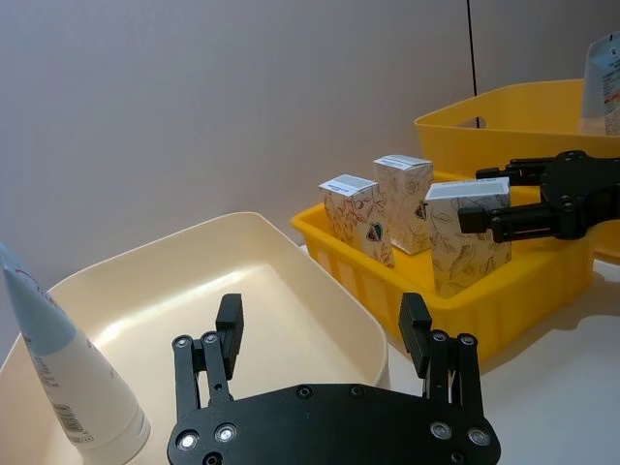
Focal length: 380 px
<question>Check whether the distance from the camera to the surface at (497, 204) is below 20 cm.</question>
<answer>No</answer>
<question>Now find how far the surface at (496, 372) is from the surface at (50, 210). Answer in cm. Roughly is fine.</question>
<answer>About 45 cm</answer>
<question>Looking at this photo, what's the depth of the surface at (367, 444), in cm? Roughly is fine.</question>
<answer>About 11 cm</answer>
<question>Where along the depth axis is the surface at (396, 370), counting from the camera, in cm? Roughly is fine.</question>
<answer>About 29 cm</answer>
